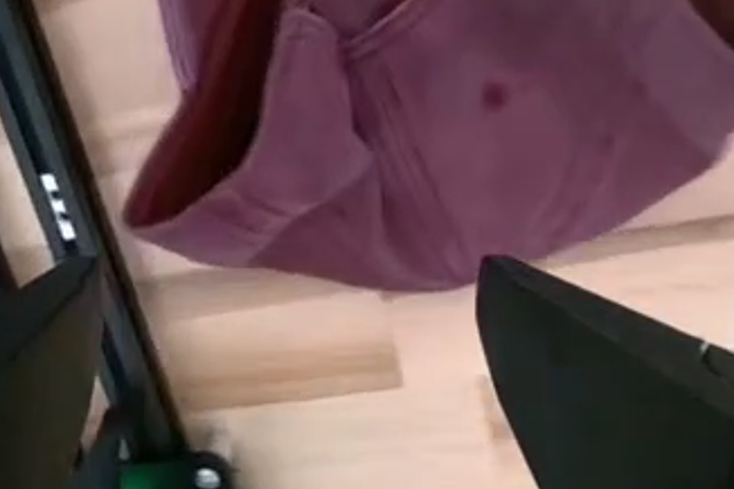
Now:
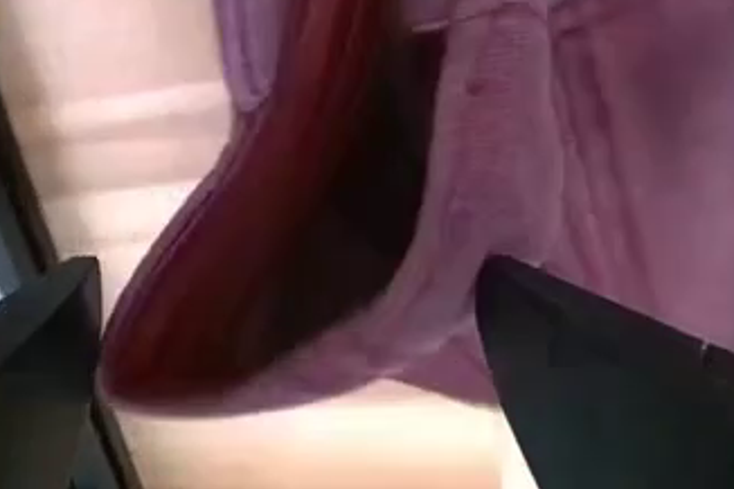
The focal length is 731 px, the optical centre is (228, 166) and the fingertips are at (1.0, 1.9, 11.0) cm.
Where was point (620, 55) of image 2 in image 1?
[396, 63]
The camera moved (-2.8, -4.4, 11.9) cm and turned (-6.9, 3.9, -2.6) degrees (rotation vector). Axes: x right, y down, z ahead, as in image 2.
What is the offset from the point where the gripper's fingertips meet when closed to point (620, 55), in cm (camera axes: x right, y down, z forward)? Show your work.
In image 1: (396, 63)
Lens distortion: small
With the camera's turn undone = (396, 63) rotated by (6.9, -3.9, 2.6) degrees = (354, -20)
Disparity in x = 354 - 620 = -266 px
Pixels from centre = 354 - 228 = 126 px
Depth = (focal length * move right - pixels from centre * move ahead) / disparity = (731 * (-2.8) - 126 * 11.9) / (-266) = (-2046.8 - 1499.4) / (-266) = -3546.2 / (-266) = 13.3 cm
Right of the camera = (x - centre x) * depth / focal length = (620 - 228) * 13.3 / 731 = 7.1 cm
Down from the camera = (y - centre y) * depth / focal length = (55 - 166) * 13.3 / 731 = -2.0 cm
From the fingertips = (right, down, depth) - fingertips = (7.1, -2.0, 13.3) - (1.0, 1.9, 11.0) = (6.1, -3.9, 2.3) cm
Between the fingers? no
